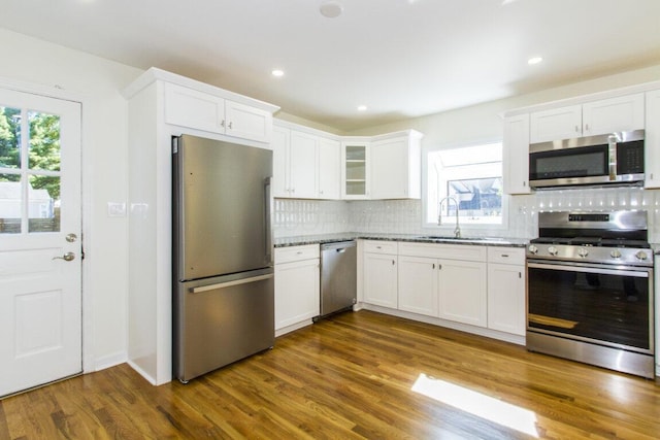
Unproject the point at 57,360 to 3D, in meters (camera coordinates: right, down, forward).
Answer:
(-1.98, 1.02, 2.45)

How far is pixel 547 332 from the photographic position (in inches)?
113

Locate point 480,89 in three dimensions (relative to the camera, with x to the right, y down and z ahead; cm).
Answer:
(151, -131, 339)

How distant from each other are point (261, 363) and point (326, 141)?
8.71 ft

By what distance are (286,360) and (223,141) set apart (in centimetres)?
184

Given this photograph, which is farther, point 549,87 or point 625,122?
point 549,87

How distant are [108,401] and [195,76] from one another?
2.65 metres

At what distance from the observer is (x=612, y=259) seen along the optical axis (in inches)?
102

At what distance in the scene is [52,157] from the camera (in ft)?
8.05

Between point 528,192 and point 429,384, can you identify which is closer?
point 429,384

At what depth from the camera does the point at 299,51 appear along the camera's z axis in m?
2.61

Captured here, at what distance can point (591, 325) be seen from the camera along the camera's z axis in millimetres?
2676

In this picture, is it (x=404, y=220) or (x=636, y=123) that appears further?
(x=404, y=220)

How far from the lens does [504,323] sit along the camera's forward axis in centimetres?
314

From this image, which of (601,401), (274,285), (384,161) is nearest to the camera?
(601,401)

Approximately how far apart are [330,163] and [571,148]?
249 centimetres

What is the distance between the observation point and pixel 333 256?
3.84 m

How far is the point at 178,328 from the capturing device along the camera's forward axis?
242 cm

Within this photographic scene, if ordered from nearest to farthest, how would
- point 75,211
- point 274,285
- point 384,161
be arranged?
point 75,211 → point 274,285 → point 384,161

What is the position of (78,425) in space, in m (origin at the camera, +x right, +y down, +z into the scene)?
(-1.44, 1.18, 1.94)

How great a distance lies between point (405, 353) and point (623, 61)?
3.07 m

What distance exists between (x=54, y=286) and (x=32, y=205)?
598 millimetres

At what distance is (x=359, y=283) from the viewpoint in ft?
13.7
